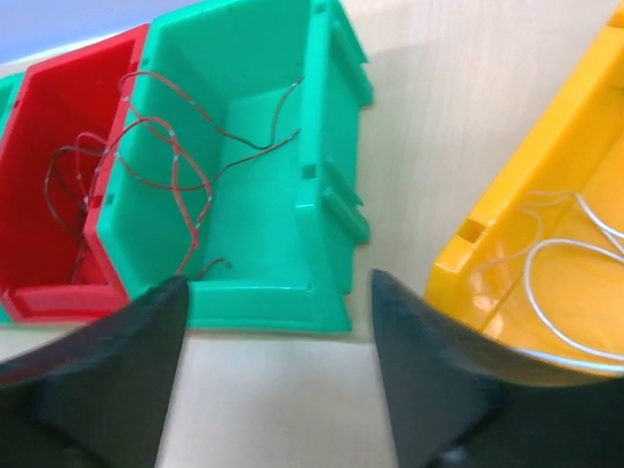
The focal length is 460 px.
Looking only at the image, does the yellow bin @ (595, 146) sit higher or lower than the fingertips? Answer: Higher.
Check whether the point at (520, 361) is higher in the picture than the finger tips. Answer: No.
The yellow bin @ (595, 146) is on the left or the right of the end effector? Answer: Right.
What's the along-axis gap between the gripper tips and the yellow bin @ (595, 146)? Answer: About 2.4 inches.
